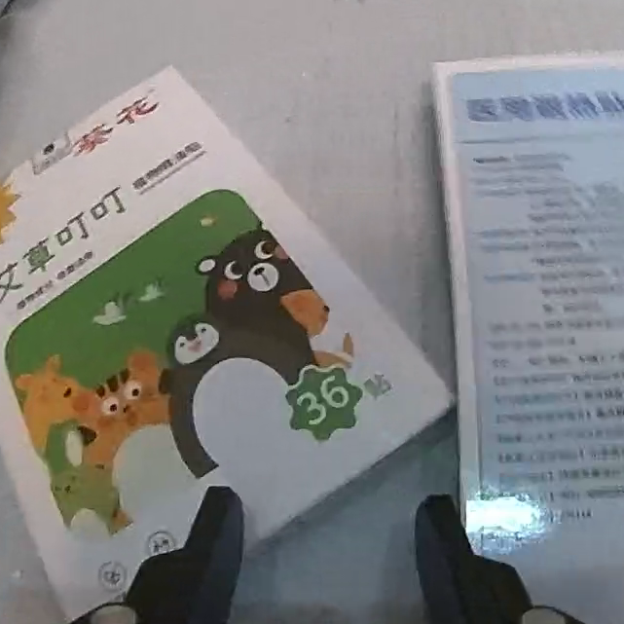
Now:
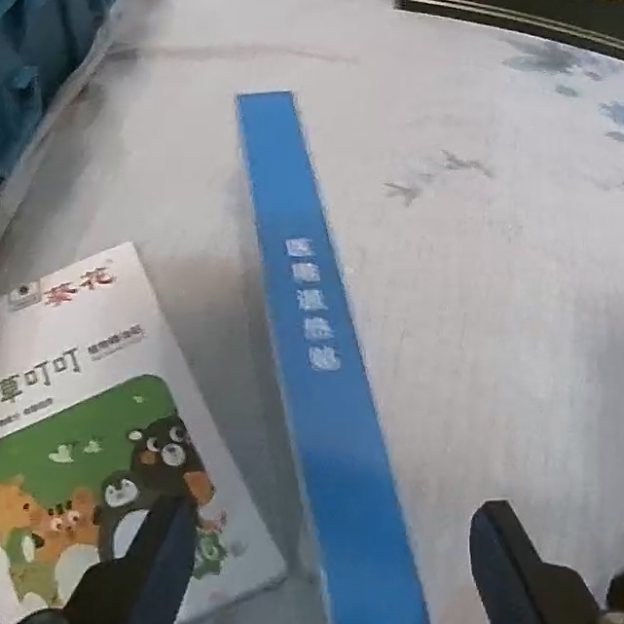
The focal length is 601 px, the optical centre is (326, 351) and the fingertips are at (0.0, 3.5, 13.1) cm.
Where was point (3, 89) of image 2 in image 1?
out of view
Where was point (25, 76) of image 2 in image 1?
out of view
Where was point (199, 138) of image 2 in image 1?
[135, 11]
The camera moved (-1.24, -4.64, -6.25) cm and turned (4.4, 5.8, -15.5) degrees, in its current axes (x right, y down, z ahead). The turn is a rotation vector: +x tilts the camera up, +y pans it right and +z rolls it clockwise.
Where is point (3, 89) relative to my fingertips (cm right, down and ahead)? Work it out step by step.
Match in image 1: out of view, so can't triangulate
Estimated depth: about 16.9 cm
Right of the camera: about -11.0 cm
Down from the camera: about -9.0 cm
Offset = (right, down, depth) - fingertips = (-11.0, -9.0, 16.9) - (0.0, 3.5, 13.1) = (-11.0, -12.5, 3.8) cm
Between the fingers? no
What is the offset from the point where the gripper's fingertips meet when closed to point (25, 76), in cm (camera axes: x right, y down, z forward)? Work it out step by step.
Match in image 1: out of view, so can't triangulate
Estimated depth: about 18.3 cm
Right of the camera: about -11.0 cm
Down from the camera: about -10.1 cm
Offset = (right, down, depth) - fingertips = (-11.0, -10.1, 18.3) - (0.0, 3.5, 13.1) = (-11.0, -13.6, 5.2) cm
Between the fingers? no
